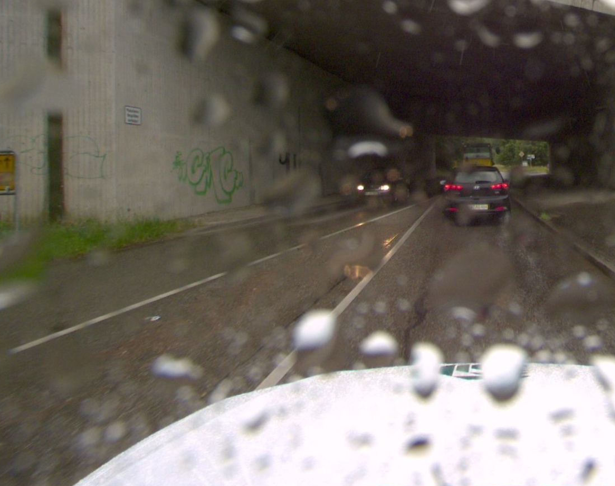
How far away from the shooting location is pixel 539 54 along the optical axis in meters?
22.0

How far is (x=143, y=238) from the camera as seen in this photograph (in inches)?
491

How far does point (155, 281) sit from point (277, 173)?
14.9 metres

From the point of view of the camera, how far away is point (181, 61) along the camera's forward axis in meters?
16.9

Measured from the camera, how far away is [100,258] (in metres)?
11.2

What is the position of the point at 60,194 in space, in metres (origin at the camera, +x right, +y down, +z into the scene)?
(-5.29, -1.22, 14.55)

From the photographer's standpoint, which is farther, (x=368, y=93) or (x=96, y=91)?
(x=368, y=93)

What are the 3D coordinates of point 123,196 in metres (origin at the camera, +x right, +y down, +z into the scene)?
(-4.19, -1.22, 15.17)

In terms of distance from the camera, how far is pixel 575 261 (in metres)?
7.33

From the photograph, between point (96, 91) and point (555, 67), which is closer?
point (96, 91)

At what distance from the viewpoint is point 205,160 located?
1820 cm

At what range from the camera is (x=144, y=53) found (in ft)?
50.6

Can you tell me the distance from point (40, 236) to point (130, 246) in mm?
1477

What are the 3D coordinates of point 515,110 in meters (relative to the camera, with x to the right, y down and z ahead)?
(17.38, -10.82, 42.75)

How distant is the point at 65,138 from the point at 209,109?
4811mm

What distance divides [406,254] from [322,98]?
64.3 feet

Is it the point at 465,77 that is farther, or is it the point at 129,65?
the point at 465,77

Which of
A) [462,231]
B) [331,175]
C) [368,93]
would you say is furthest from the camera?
[368,93]

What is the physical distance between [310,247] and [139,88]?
24.9 feet

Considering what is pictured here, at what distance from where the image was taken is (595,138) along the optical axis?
26.6m

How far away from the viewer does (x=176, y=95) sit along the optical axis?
16.8 m

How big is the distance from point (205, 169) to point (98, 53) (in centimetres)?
480

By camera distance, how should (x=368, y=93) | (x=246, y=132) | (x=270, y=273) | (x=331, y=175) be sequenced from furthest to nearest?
(x=368, y=93) > (x=331, y=175) > (x=246, y=132) > (x=270, y=273)
